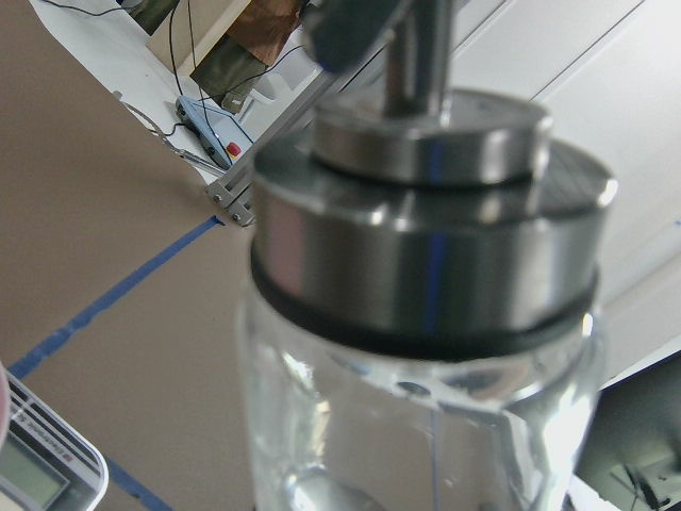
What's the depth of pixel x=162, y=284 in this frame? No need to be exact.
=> 44 cm from the camera.
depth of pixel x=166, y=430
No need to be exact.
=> Pixel x=166, y=430 sits about 33 cm away.
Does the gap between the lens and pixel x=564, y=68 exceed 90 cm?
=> Yes.
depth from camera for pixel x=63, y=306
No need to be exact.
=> 34 cm from the camera.
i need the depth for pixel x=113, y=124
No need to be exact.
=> Approximately 57 cm.
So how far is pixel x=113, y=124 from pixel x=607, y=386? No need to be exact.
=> About 81 cm apart.
